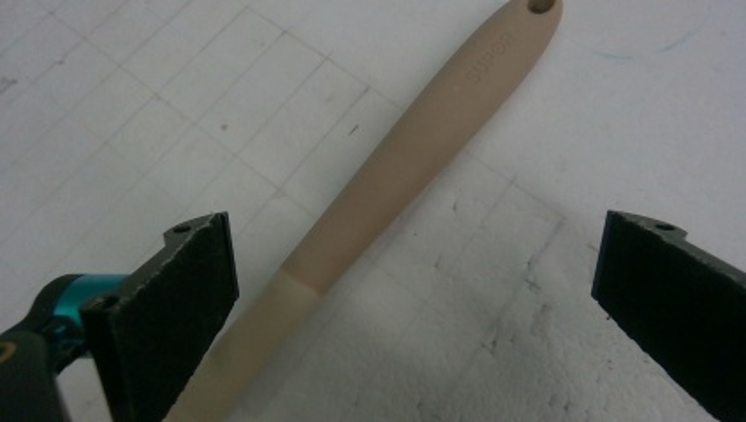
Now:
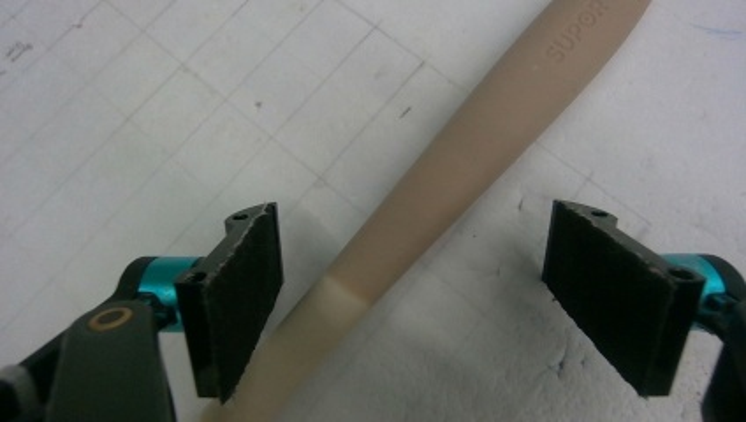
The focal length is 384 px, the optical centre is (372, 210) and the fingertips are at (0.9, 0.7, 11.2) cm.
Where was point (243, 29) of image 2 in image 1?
[210, 62]
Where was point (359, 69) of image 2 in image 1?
[313, 94]
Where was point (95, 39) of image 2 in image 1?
[76, 74]
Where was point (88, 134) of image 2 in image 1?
[68, 157]
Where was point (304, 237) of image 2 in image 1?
[265, 242]
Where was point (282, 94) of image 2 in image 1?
[245, 117]
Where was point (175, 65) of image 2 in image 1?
[148, 95]
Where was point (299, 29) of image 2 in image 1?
[260, 61]
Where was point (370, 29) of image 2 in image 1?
[322, 60]
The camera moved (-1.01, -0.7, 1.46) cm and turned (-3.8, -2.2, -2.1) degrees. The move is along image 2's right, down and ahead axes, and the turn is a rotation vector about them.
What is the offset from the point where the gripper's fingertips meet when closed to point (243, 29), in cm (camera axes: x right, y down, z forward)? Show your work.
Match in image 1: (210, 62)
Lens distortion: small
With the camera's turn undone = (210, 62) rotated by (3.8, 2.2, 2.1) degrees = (229, 29)
Parallax in x = 229 − 243 = -14 px
Pixels from centre = 229 − 372 = -143 px
Depth = (focal length × move right − pixels from centre × move ahead) / parallax = (384 × (-1.01) − (-143) × 1.46) / (-14) = (-387.84 − (-208.78)) / (-14) = -179.06 / (-14) = 12.8 cm
Right of the camera = (x − centre x) × depth / focal length = (243 − 372) × 12.8 / 384 = -4.3 cm
Down from the camera = (y − centre y) × depth / focal length = (29 − 210) × 12.8 / 384 = -6.0 cm
From the fingertips = (right, down, depth) − fingertips = (-4.3, -6.0, 12.8) − (0.9, 0.7, 11.2) = (-5.2, -6.7, 1.6) cm
Would closing now pinch that exact spot? no
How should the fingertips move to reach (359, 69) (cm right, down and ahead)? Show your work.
Match in image 1: (313, 94)
Lens distortion: small
With the camera's turn undone = (313, 94) rotated by (3.8, 2.2, 2.1) degrees = (332, 64)
Parallax in x = 332 − 359 = -27 px
Pixels from centre = 332 − 372 = -40 px
Depth = (focal length × move right − pixels from centre × move ahead) / parallax = (384 × (-1.01) − (-40) × 1.46) / (-27) = (-387.84 − (-58.4)) / (-27) = -329.44 / (-27) = 12.2 cm
Right of the camera = (x − centre x) × depth / focal length = (359 − 372) × 12.2 / 384 = -0.4 cm
Down from the camera = (y − centre y) × depth / focal length = (69 − 210) × 12.2 / 384 = -4.5 cm
From the fingertips = (right, down, depth) − fingertips = (-0.4, -4.5, 12.2) − (0.9, 0.7, 11.2) = (-1.3, -5.2, 1.0) cm
Would closing now pinch that exact spot? no
